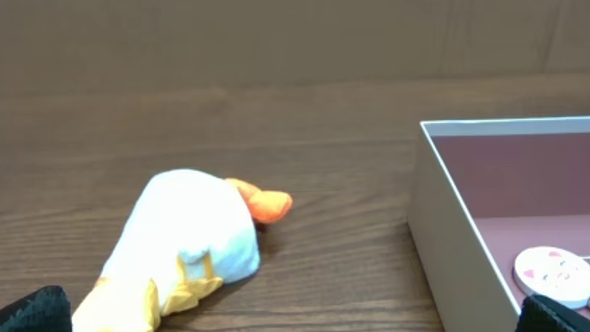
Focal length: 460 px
So how far away from us is the spot at (305, 26) in this picture? Answer in inches. Reply in plain English. Roughly 22.5 inches from the viewpoint.
Tell me if the spot at (425, 140) is nearer to the camera than 6.1 inches. no
With the spot at (419, 221) as zero, what's the depth of the spot at (408, 125)? Answer in inches. Reply in plain English. Roughly 6.9 inches farther from the camera.
Give the depth of the spot at (404, 257) relative to the camera. Answer in inches. Reply in plain English. I'd estimate 13.5 inches.
Not the pixel distance, the real one: how far is the spot at (305, 26) from the spot at (408, 125)? Answer in inches. Reply in plain English. I get 7.2 inches.
Would you say the spot at (182, 134) or the spot at (541, 276) is farther from the camera? Reply in plain English. The spot at (182, 134) is deeper.
The spot at (425, 140) and the spot at (541, 276): distance? Answer in inches. Reply in plain English. I'd say 4.7 inches.
